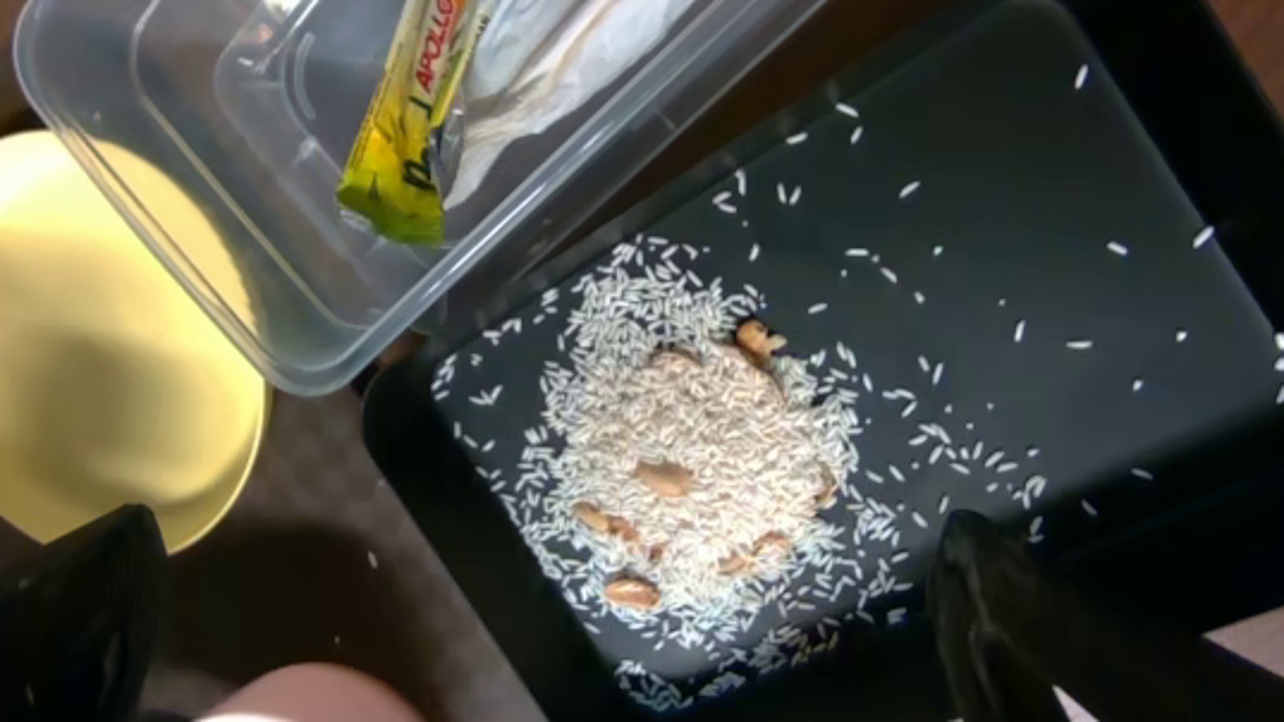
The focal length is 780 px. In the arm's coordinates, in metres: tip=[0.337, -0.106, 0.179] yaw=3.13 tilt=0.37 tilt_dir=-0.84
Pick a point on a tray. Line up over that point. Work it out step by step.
Tray: pixel (1062, 168)
Going straight down, the gripper lands at: (674, 311)
Offset right in the picture ~ 0.115 m
Offset up in the picture ~ 0.050 m
Picture right, in the arm's axes = (cos(yaw), sin(yaw)) = (cos(3.13), sin(3.13)) = (-1.000, 0.012)
Picture up, in the arm's axes = (-sin(yaw), cos(yaw)) = (-0.012, -1.000)
Move = offset right * picture right + offset up * picture up = 0.115 * (-1.000, 0.012) + 0.050 * (-0.012, -1.000) = (-0.116, -0.049) m
Goal = tip + move = (0.337, -0.106) + (-0.116, -0.049) = (0.221, -0.155) m
Length of the move = sqrt((-0.116)**2 + (-0.049)**2) = 0.126 m
Already lined up (within 0.02 m)? 0.126 >= 0.02, so no
